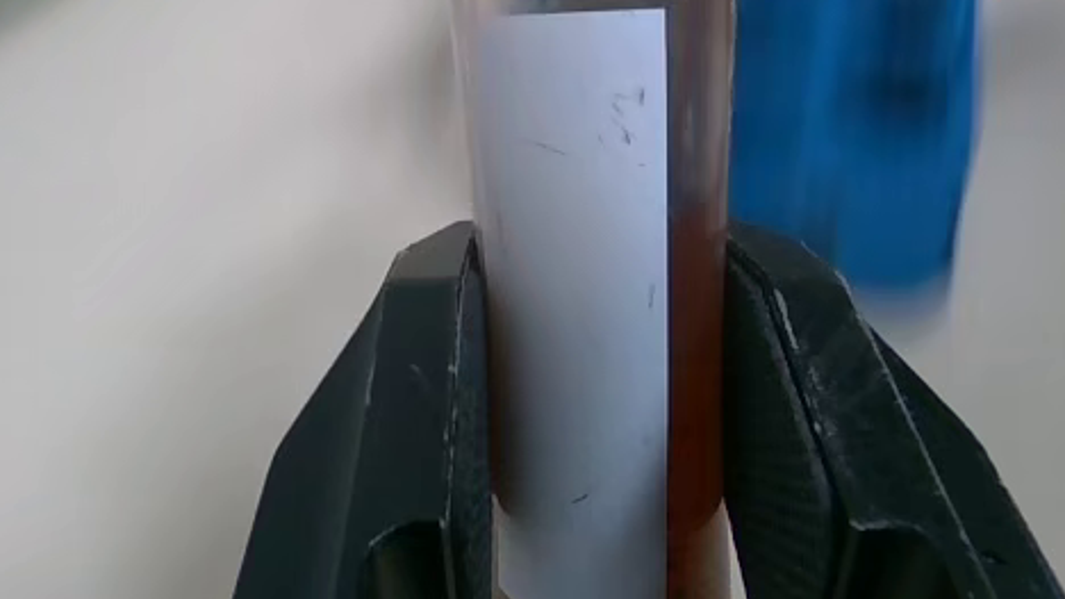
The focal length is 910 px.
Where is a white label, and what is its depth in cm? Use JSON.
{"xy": [572, 85], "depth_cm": 7.2}
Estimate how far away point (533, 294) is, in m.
0.08
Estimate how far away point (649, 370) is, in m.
0.08
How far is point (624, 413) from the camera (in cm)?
7.8
